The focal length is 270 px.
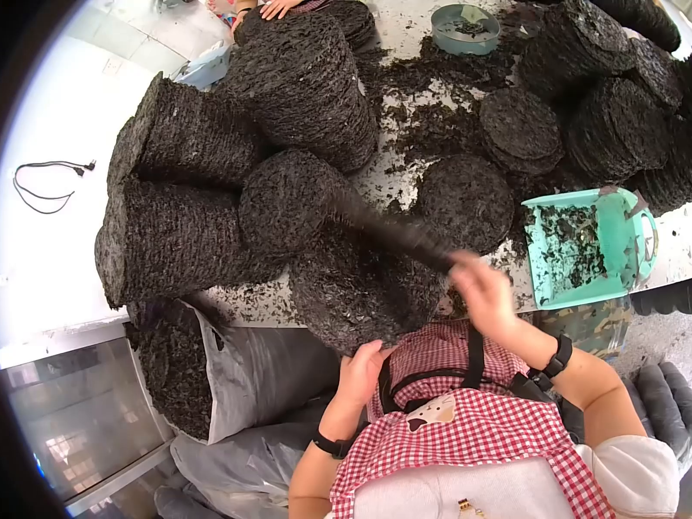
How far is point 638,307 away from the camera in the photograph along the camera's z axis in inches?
28.92

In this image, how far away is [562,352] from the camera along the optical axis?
24.0 cm

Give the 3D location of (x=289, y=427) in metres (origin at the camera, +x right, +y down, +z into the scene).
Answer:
(-0.205, 0.528, 0.717)

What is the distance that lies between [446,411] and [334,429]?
156 millimetres

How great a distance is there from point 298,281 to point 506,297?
0.268 metres

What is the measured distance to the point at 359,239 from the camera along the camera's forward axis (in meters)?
0.421

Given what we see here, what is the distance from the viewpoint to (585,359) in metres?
0.224

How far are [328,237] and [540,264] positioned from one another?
46.5 cm

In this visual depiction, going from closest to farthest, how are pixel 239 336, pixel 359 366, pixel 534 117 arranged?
pixel 359 366 → pixel 534 117 → pixel 239 336

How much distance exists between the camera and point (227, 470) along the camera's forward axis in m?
0.566

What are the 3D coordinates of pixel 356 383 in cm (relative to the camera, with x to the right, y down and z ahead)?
(0.9, 16.0, 31.9)

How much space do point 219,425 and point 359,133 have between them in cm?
86.9

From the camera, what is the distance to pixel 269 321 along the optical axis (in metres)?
0.721

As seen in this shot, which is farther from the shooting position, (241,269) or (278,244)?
(241,269)

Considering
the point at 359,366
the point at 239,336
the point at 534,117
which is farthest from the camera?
the point at 239,336

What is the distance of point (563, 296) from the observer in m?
0.462

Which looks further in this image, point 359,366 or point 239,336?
point 239,336

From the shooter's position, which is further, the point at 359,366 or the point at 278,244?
the point at 278,244

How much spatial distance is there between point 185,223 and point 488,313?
1.530 feet

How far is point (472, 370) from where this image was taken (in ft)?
1.167

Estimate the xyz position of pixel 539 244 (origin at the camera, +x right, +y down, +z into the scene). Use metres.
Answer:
(0.427, -0.038, 0.478)

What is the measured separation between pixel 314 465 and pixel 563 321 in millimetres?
781

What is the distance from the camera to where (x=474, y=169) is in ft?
1.605
